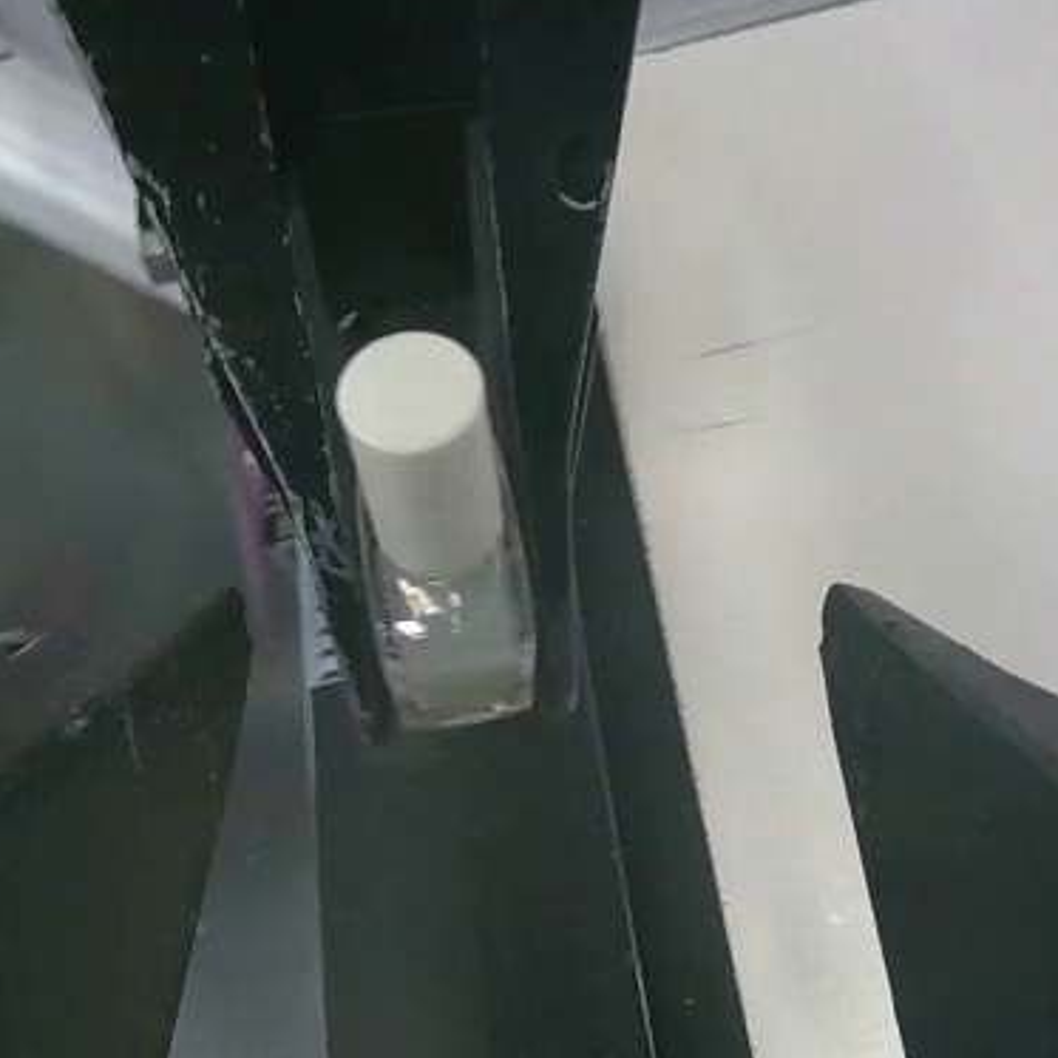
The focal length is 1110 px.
Question: Can you measure the white cap at (x=412, y=390) to the small bottle at (x=443, y=571)? Round it.
Answer: 0.03 m

